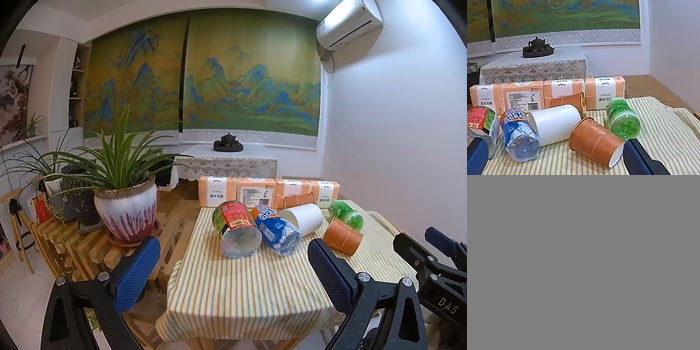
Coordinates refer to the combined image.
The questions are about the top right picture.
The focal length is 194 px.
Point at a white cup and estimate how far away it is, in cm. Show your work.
Pixel: (556, 125)
Edge pixels: (551, 108), (561, 141)
Size in pixels = sqrt((561 - 551)**2 + (141 - 108)**2) = 34 px
True size ~ 7.0 cm
Distance from the camera = focal length * true size / size in pixels = 194 * 7.0 / 34 = 39.9 cm
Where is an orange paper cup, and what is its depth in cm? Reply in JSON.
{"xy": [596, 145], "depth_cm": 30.6}
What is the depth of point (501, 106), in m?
0.541
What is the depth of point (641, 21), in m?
1.691
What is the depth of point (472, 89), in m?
0.541
